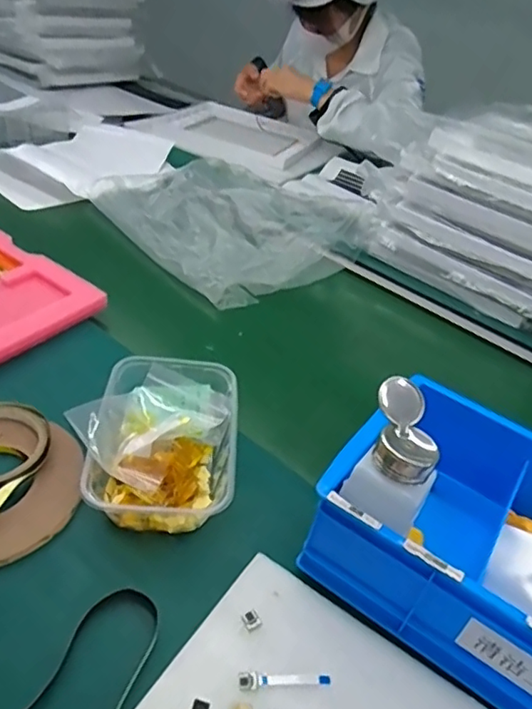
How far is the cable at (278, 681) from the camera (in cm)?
36.8
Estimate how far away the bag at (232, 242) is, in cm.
89.6
